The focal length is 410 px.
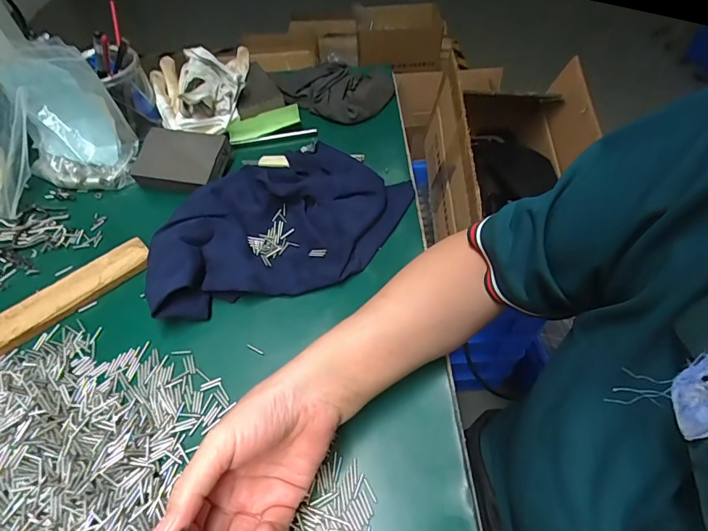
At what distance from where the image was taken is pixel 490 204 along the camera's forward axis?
803mm

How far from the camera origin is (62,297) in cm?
39.2

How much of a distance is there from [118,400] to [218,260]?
144mm

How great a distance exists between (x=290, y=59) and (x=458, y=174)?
60.0 centimetres

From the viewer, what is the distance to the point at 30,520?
0.291 meters

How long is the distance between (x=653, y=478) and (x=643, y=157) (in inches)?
6.28

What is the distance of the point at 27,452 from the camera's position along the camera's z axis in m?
0.320

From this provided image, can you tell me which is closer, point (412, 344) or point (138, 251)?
point (412, 344)

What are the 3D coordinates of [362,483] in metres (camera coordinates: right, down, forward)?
(0.006, 0.158, 0.300)

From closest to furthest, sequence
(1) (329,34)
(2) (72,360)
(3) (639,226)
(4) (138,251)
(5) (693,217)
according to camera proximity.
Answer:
1. (5) (693,217)
2. (3) (639,226)
3. (2) (72,360)
4. (4) (138,251)
5. (1) (329,34)

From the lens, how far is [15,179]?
462 millimetres

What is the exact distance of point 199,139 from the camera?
0.483 m

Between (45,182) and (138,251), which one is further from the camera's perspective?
(45,182)

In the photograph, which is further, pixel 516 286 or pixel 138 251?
pixel 138 251

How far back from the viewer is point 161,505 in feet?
0.962

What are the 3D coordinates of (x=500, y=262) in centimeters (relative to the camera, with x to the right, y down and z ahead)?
(11.2, -0.2, 31.6)

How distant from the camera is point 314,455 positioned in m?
0.268

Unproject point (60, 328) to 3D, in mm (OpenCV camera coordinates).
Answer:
(-275, 59, 388)

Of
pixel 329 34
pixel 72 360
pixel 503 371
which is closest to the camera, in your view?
pixel 72 360

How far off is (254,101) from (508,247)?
422mm

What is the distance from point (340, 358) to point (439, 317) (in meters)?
0.085

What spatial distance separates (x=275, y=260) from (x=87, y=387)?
194 mm

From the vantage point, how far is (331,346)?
0.953 feet
